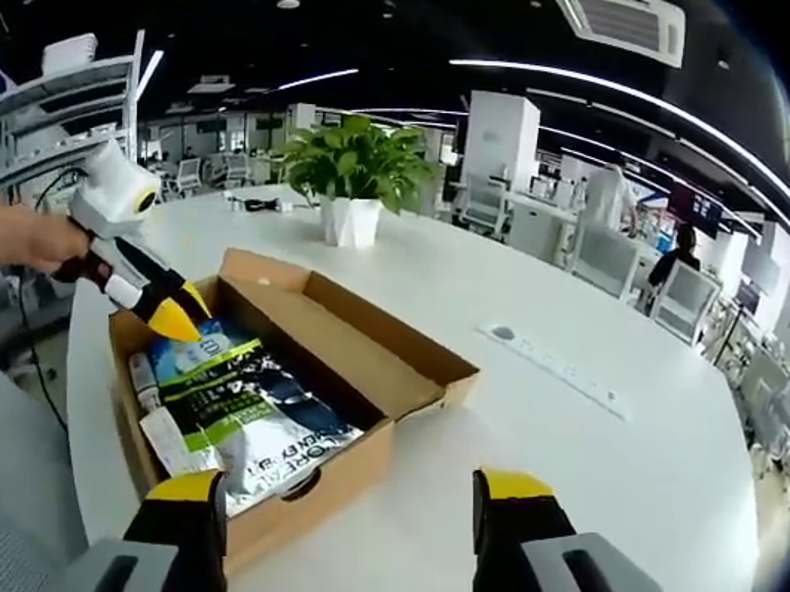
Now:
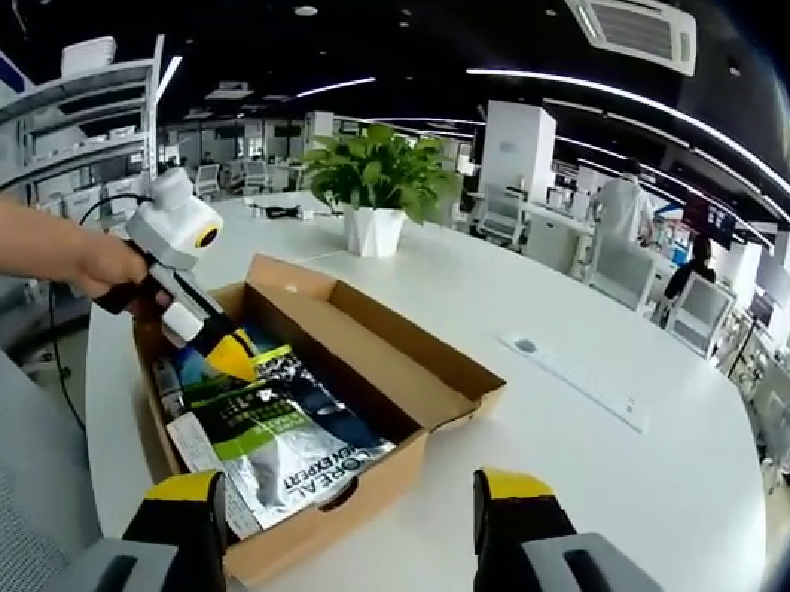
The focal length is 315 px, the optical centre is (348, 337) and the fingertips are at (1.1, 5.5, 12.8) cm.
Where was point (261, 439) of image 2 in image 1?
[228, 430]
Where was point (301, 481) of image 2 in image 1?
[265, 469]
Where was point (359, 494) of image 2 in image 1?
[324, 483]
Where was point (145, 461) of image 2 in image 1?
[123, 457]
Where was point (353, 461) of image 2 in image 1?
[318, 449]
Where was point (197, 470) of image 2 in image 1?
[171, 464]
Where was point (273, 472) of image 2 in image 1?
[238, 461]
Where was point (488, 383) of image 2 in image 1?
[461, 370]
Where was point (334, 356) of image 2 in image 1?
[301, 347]
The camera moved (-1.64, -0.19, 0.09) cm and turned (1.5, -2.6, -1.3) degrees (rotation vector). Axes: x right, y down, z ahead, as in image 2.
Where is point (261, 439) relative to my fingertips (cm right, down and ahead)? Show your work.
In image 1: (228, 430)
Lens distortion: too large to triangulate
Depth by eye ≈ 21.5 cm
Right of the camera ≈ -6.4 cm
Down from the camera ≈ 7.5 cm
Offset = (right, down, depth) - fingertips = (-6.4, 7.5, 21.5) - (1.1, 5.5, 12.8) = (-7.5, 2.0, 8.7) cm
Between the fingers? no
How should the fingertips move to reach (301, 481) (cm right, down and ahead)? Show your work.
In image 1: (265, 469)
Lens distortion: too large to triangulate
Depth by eye ≈ 18.8 cm
Right of the camera ≈ -3.1 cm
Down from the camera ≈ 9.3 cm
Offset = (right, down, depth) - fingertips = (-3.1, 9.3, 18.8) - (1.1, 5.5, 12.8) = (-4.2, 3.8, 6.0) cm
Between the fingers? no
